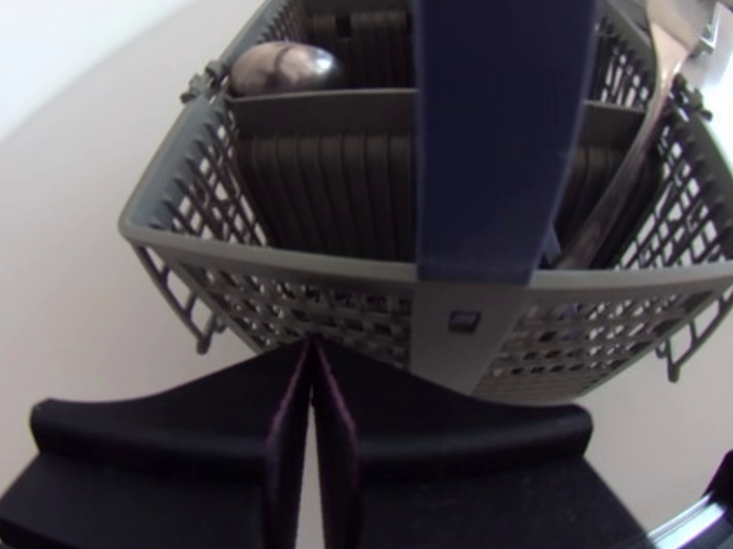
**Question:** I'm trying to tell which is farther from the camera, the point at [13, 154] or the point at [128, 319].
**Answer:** It would be the point at [13, 154].

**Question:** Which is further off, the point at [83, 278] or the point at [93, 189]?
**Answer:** The point at [93, 189] lies farther out.

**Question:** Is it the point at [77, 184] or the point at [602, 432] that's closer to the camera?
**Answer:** It's the point at [602, 432].

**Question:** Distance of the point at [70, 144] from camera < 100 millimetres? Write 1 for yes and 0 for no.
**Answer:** 0

